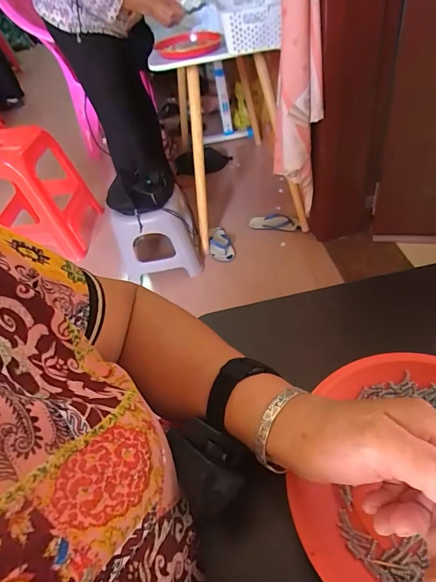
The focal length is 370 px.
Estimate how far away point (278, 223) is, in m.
1.734
